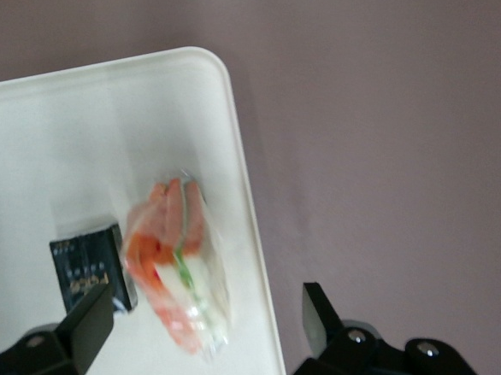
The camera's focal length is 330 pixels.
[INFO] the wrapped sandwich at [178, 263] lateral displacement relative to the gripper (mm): left 21
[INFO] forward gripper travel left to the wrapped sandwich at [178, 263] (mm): 37
